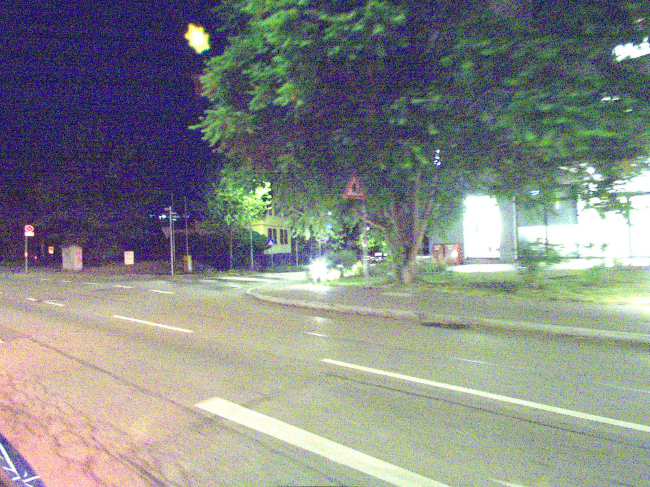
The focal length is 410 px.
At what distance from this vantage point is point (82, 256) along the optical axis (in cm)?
2958

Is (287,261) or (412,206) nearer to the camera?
(412,206)

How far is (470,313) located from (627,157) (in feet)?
20.2

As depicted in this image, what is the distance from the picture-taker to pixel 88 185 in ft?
89.6

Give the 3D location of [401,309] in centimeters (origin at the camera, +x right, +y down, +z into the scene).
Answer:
(160, 133, 851)

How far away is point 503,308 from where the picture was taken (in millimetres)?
8008

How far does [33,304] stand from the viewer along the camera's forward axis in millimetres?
11259

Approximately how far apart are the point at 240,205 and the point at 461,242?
717 inches

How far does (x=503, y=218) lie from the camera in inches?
841

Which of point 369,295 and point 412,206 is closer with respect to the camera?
point 369,295

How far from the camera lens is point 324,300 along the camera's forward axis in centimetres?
1018

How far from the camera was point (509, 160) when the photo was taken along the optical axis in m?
11.0

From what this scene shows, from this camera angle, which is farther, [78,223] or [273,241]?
[273,241]

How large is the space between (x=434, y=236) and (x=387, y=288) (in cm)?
401

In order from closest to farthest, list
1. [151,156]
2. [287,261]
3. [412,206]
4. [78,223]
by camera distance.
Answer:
[412,206]
[78,223]
[151,156]
[287,261]

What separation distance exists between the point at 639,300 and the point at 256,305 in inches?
334

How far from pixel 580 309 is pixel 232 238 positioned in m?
27.5

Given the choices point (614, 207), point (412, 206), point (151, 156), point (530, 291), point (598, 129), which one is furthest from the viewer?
point (151, 156)

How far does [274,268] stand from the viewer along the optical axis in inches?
1468

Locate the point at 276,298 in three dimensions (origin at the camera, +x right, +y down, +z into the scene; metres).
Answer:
(-1.29, 1.44, 10.78)

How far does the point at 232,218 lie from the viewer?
30054 millimetres

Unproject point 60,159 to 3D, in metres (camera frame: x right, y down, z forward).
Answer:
(-19.42, -6.03, 29.51)

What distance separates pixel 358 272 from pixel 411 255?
30.9ft
